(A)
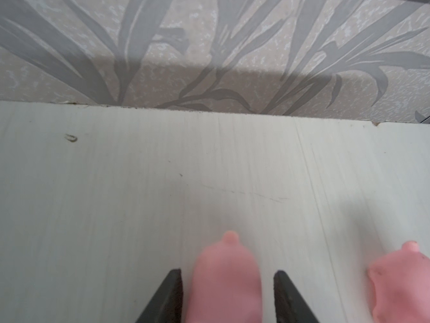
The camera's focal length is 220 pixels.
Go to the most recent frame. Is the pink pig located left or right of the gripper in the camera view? right
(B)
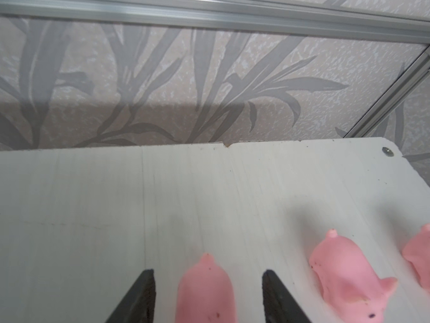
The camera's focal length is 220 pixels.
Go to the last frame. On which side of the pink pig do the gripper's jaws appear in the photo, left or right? left
